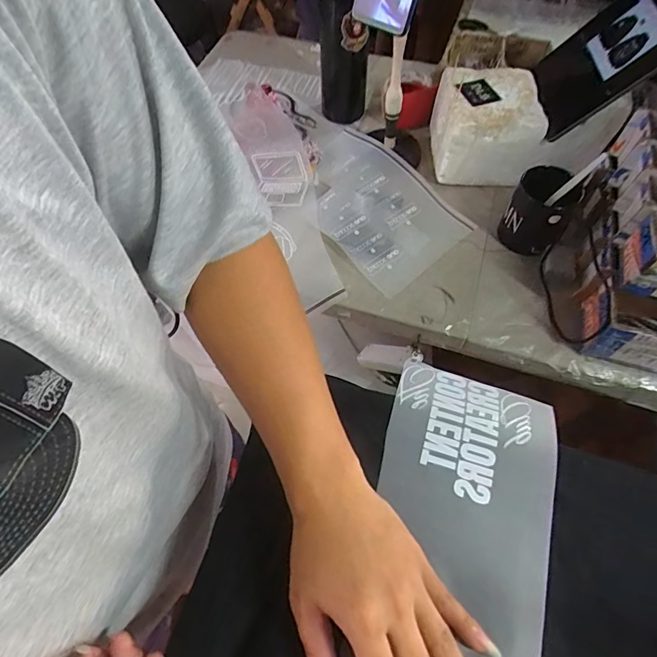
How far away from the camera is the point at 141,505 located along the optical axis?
0.32 meters

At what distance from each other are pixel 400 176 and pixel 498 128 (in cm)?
16.0

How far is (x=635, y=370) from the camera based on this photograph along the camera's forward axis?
0.57 metres

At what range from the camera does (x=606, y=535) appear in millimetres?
342

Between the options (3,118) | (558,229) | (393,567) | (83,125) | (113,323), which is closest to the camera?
(3,118)

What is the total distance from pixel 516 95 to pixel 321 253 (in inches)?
14.32

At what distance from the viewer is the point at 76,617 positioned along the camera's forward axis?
0.901 ft

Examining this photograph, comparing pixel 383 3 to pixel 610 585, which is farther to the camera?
pixel 383 3

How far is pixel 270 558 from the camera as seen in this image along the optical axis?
0.34 m

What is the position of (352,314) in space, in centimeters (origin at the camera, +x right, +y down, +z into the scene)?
(3.4, -2.0, 63.0)

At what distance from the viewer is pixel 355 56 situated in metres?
0.78

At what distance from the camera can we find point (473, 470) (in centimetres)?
36.9

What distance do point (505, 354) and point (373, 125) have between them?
473mm

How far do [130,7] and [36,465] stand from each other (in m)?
0.22

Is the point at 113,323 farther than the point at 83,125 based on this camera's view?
Yes

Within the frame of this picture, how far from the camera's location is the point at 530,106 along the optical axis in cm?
64.1

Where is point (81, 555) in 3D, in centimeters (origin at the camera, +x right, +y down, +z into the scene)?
(-14.6, 13.4, 26.5)

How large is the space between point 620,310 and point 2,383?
0.66m

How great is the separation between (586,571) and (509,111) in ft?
1.91

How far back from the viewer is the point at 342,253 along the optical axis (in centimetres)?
65.8

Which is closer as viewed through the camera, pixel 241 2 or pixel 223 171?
pixel 223 171

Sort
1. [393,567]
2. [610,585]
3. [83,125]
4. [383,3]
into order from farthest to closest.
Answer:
[383,3] → [610,585] → [393,567] → [83,125]

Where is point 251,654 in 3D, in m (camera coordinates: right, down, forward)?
(-0.054, 0.228, 0.314)
